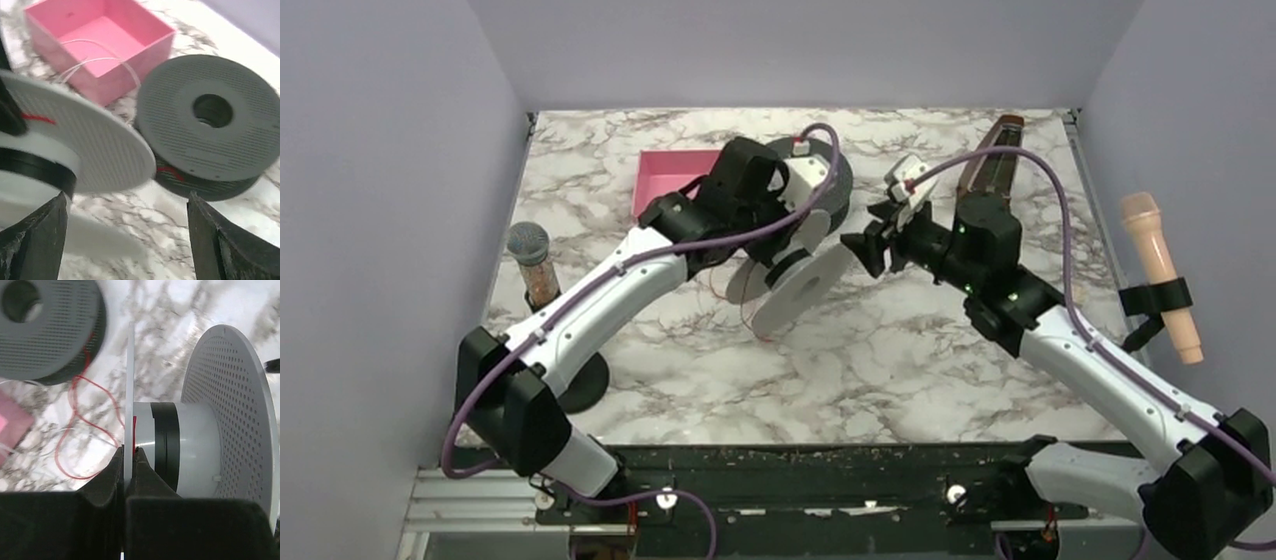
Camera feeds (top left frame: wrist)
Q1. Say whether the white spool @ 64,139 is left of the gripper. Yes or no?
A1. Yes.

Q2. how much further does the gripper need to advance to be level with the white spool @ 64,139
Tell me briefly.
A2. About 7 cm along the axis.

